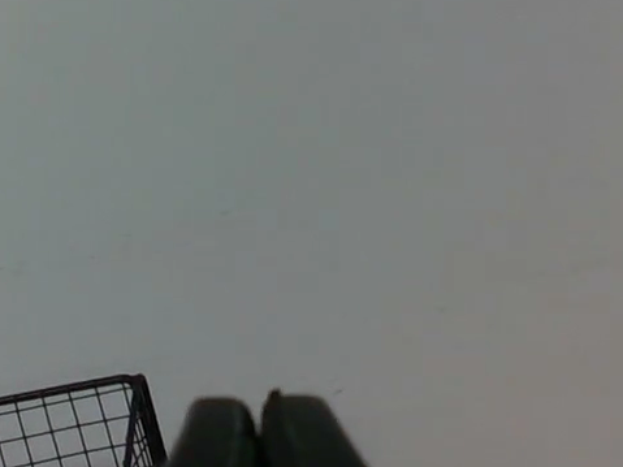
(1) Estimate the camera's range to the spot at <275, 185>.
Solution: Somewhere near 57.2 centimetres.
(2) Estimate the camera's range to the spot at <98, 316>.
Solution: Somewhere near 59.4 centimetres.
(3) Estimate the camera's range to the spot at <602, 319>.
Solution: Somewhere near 60.6 centimetres.
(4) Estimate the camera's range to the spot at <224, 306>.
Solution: Somewhere near 59.4 centimetres.
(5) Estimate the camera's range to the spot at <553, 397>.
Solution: Somewhere near 62.1 centimetres.
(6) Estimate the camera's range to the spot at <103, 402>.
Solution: Somewhere near 61.5 centimetres.
